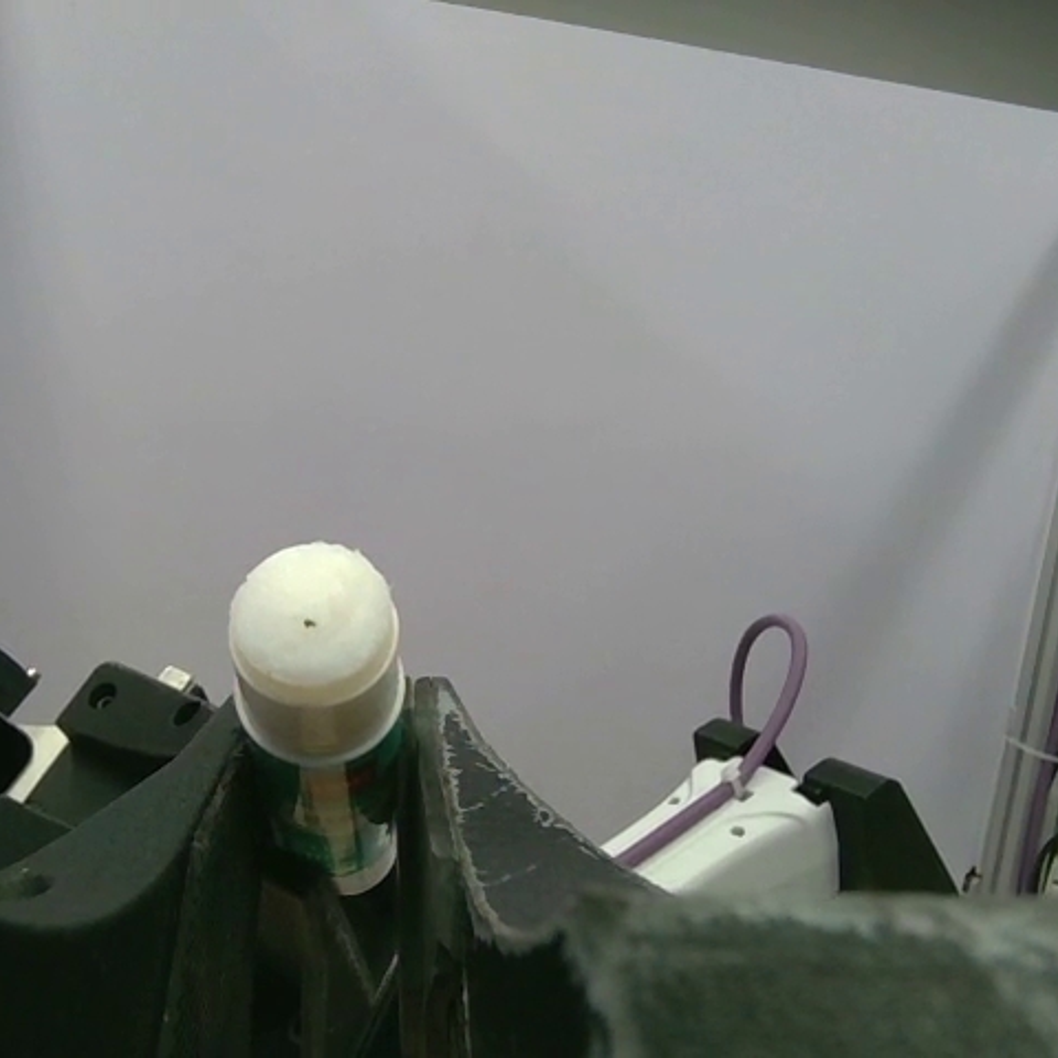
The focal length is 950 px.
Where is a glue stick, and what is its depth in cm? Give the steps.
Location: (311, 607)
Opposite edges: (245, 730), (402, 709)
Size in the image = √((402 - 245)² + (730 - 709)²) = 158 px
Actual size ≈ 1.8 cm
Distance = focal length · actual size / size in the image = 950 · 1.8 / 158 = 10.8 cm
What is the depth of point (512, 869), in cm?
8.1
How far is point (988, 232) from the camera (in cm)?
74.2
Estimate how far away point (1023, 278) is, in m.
0.74
